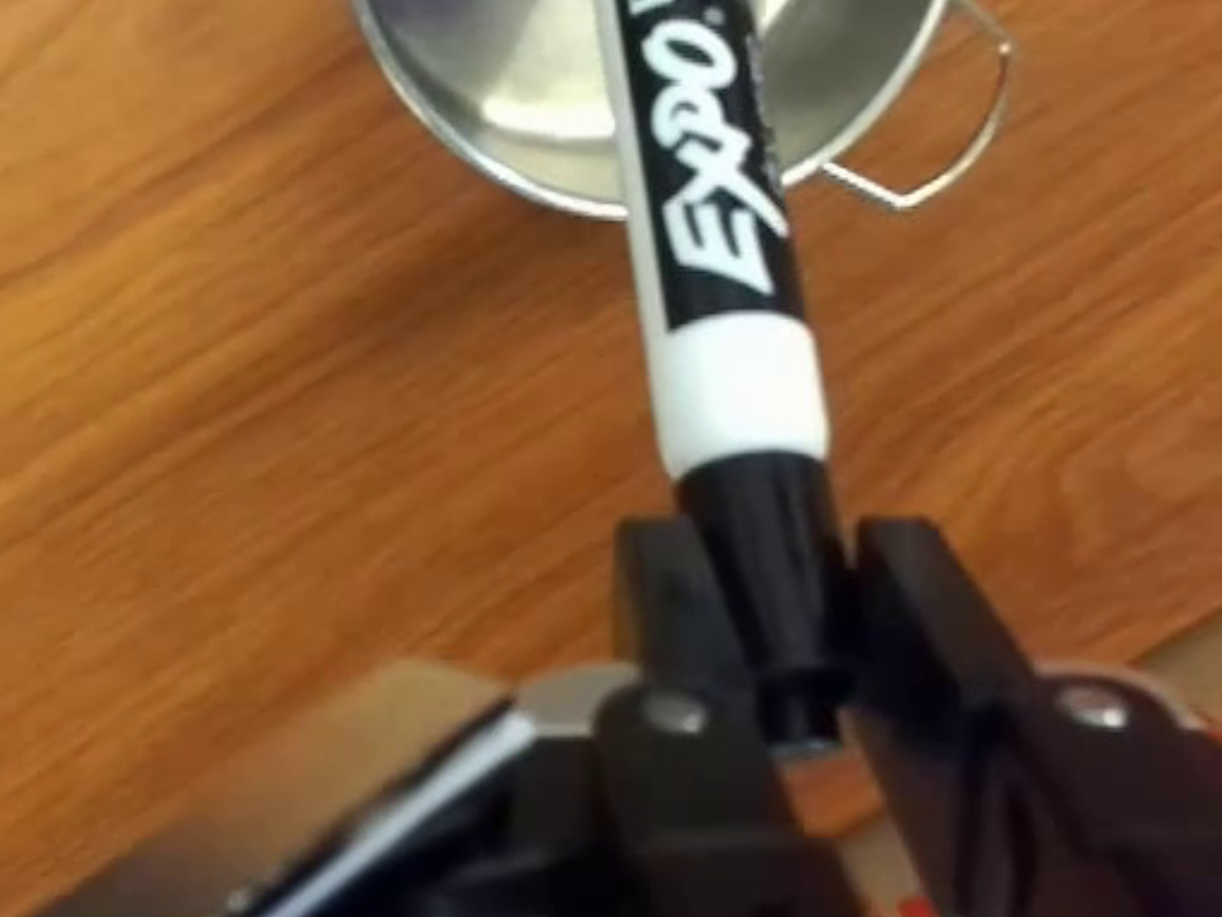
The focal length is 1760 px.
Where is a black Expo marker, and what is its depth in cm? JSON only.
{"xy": [738, 394], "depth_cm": 18.3}
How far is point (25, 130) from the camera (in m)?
0.336
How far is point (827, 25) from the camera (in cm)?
28.9
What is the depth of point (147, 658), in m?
0.370
